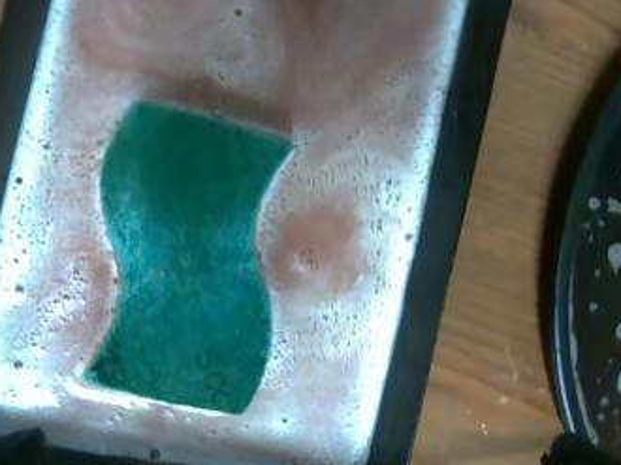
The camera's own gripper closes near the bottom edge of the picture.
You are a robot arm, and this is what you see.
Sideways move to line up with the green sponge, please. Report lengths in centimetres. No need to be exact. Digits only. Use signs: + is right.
-4

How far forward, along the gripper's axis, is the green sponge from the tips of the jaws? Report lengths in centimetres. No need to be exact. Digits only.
16

